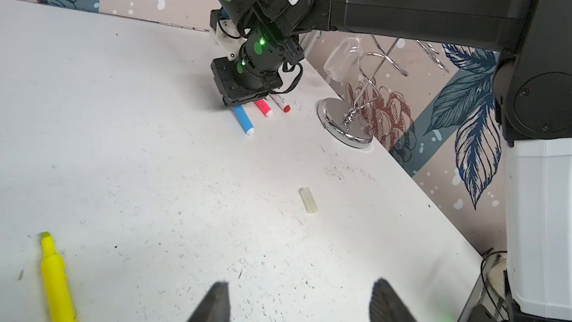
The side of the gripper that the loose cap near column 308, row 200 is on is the right.
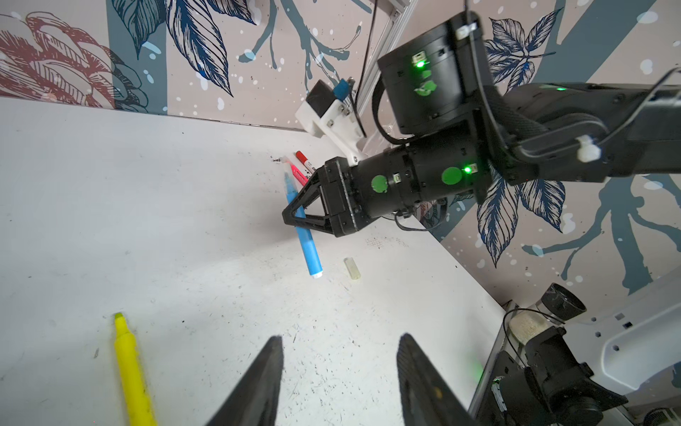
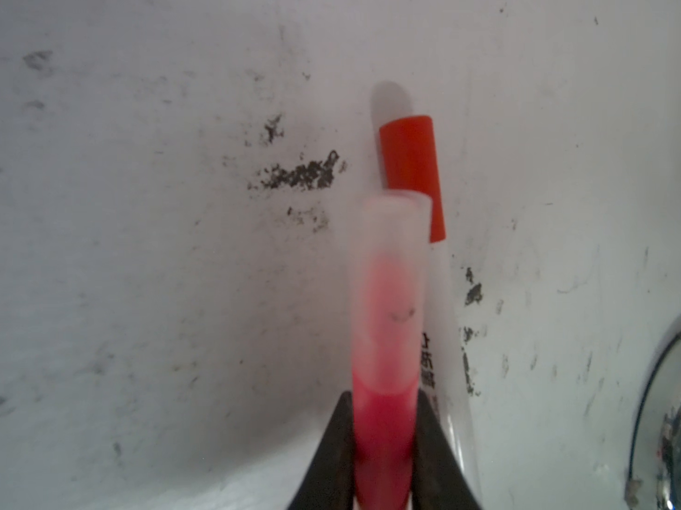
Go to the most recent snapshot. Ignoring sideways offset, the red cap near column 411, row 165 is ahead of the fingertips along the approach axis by 37 mm.
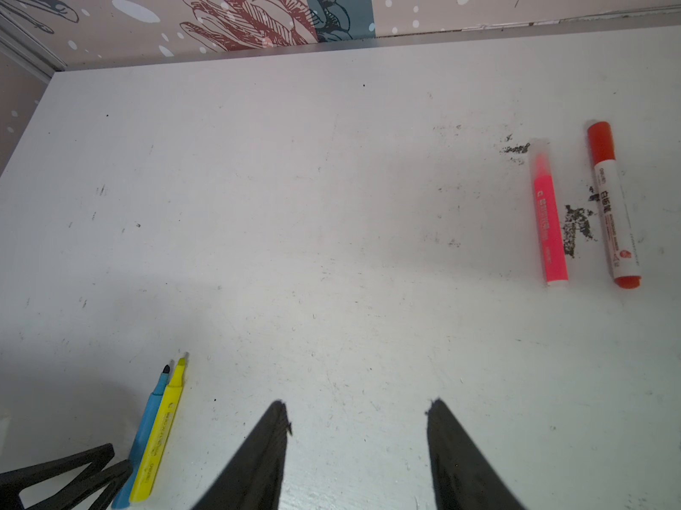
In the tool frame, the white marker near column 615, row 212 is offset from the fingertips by 221 mm right, 6 mm up and 167 mm forward.
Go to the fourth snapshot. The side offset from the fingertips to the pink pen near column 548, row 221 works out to 172 mm right.
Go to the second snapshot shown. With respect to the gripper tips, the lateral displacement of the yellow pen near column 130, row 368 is 182 mm left.
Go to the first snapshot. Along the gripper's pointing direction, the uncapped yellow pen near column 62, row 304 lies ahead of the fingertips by 87 mm.
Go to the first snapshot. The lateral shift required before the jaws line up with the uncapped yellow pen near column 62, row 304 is 182 mm left.
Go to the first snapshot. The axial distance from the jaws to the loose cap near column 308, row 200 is 302 mm.
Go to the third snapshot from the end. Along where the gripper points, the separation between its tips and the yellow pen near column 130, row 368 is 70 mm.
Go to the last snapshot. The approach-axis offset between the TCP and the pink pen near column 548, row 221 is 173 mm.
